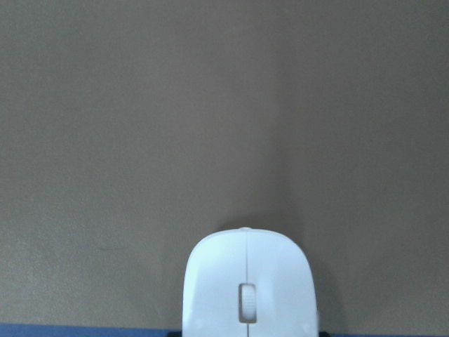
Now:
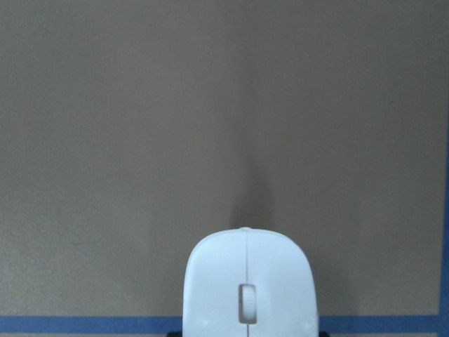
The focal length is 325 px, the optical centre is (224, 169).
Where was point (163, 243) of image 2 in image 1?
hidden
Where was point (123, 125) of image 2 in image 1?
[156, 122]
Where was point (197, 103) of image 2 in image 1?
[237, 99]
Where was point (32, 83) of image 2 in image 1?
[60, 77]
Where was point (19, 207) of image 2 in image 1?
[44, 209]
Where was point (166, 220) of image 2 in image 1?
[201, 226]
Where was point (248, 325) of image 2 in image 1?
moved
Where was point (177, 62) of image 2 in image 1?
[216, 54]
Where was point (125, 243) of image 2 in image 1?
[157, 250]
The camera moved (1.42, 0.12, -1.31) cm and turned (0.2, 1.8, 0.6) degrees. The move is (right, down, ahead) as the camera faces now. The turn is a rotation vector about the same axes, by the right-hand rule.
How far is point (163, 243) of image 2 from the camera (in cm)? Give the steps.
Match in image 1: hidden, so can't triangulate
Depth by eye ≈ 16.7 cm
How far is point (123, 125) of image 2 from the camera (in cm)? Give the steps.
Match in image 1: (156, 122)
Lens distortion: small
Without the rotation = (156, 122) rotated by (-0.2, -1.8, -0.6) degrees = (145, 124)
Disparity in x = 145 − 123 = 22 px
Pixels from centre = 145 − 224 = -79 px
Depth = (focal length × move right − pixels from centre × move ahead) / disparity = (325 × 1.42 − (-79) × (-1.31)) / 22 = (461.5 − 103.49) / 22 = 358.01 / 22 = 16.3 cm
